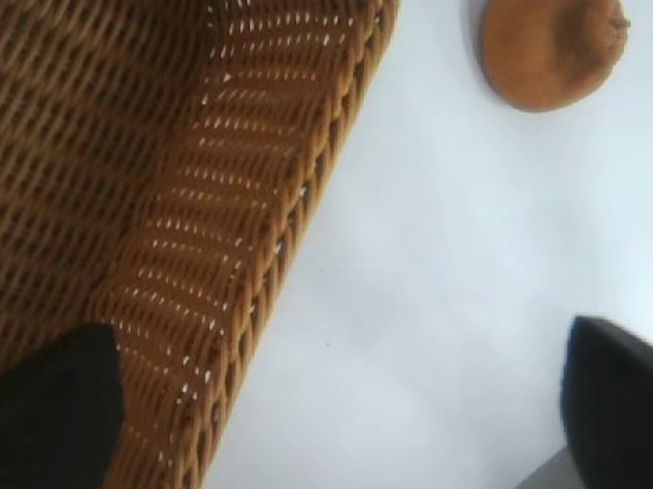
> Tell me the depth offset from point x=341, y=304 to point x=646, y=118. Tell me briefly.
Roughly 5.4in farther from the camera.
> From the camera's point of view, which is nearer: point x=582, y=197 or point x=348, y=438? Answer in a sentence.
It looks like point x=348, y=438 is nearer.
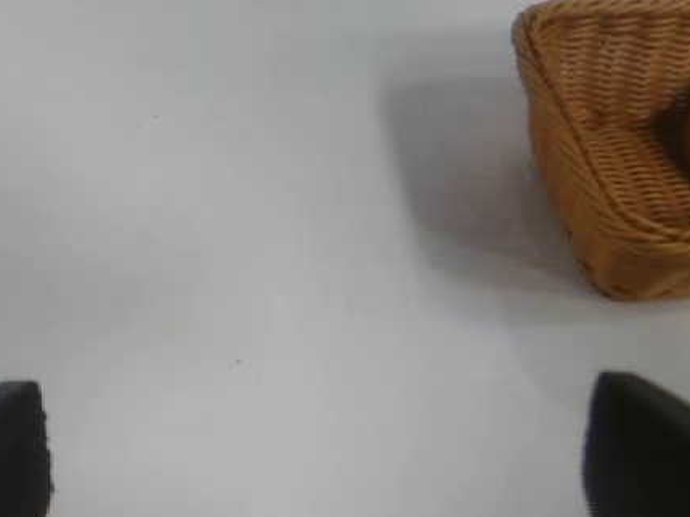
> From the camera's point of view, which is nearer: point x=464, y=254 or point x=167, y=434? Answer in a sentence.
It looks like point x=167, y=434 is nearer.
